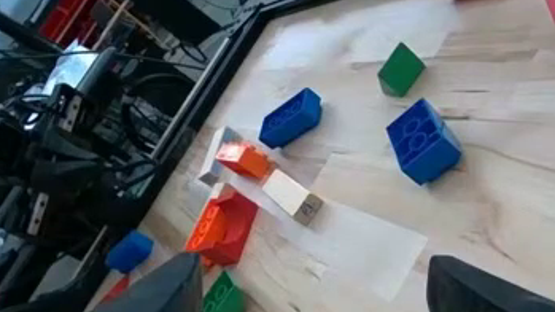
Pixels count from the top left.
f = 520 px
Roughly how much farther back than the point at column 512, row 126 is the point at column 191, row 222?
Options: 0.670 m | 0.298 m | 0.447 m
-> 0.298 m
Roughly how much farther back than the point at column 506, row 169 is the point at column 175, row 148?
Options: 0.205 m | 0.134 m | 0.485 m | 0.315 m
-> 0.485 m
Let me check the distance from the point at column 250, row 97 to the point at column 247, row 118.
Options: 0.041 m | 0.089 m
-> 0.041 m
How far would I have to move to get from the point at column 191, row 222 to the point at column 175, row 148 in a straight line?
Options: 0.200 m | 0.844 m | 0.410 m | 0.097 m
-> 0.200 m
